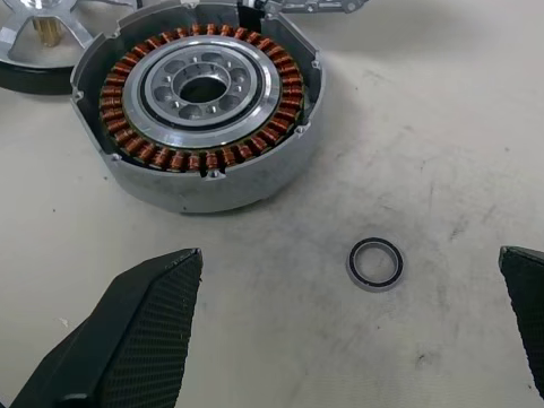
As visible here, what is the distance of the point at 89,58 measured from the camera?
18.0 cm

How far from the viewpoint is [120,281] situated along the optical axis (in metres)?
0.082

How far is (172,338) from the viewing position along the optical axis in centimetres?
8.6

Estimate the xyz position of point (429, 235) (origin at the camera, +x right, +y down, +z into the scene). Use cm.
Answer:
(6.0, 1.2, 16.8)

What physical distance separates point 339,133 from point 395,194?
3.7 cm

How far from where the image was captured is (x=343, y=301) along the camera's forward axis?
156 mm

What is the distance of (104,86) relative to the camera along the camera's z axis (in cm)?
18.3

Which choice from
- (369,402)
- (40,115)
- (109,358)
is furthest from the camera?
(40,115)

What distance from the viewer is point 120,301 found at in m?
0.075

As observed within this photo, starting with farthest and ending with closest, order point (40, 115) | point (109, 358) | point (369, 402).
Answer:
point (40, 115)
point (369, 402)
point (109, 358)

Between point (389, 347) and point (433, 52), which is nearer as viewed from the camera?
point (389, 347)

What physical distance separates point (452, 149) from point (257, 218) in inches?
3.52

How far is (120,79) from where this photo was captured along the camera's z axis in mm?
181

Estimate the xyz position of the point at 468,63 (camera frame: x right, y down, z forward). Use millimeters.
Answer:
(96, -68, 212)

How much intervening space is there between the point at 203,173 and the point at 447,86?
4.87 inches

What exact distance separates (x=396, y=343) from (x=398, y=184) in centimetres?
6.4

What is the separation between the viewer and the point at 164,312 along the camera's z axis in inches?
3.22

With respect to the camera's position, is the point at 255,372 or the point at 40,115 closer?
the point at 255,372

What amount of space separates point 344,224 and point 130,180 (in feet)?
0.262

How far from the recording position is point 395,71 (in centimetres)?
21.1

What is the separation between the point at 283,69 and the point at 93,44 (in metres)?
0.075

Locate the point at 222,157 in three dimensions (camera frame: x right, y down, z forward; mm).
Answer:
(-18, -17, 165)

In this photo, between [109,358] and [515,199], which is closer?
[109,358]
